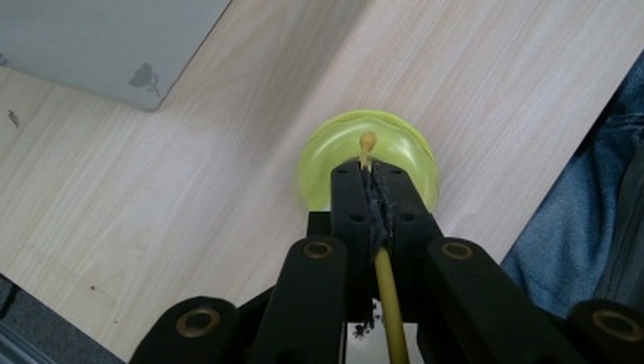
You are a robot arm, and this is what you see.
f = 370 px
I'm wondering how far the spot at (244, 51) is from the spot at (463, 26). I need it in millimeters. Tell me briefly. They're about 166 millimetres apart.
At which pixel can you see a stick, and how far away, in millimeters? (390, 298), 77 millimetres
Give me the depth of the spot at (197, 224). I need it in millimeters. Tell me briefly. Its depth is about 289 millimetres.
